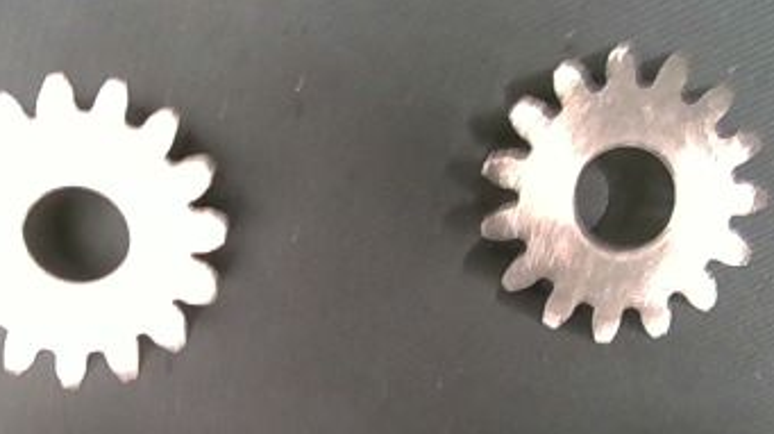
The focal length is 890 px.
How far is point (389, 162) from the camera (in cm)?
14.3
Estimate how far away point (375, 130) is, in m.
0.142
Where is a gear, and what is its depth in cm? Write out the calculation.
Location: (46, 153)
Edge pixels: (54, 355), (95, 99)
Apparent size = sqrt((95 - 54)^2 + (355 - 99)^2) = 259 px
True size: about 3.5 cm
Depth = focal length * true size / apparent size = 890 * 3.5 / 259 = 12.0 cm
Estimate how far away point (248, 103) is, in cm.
14.0
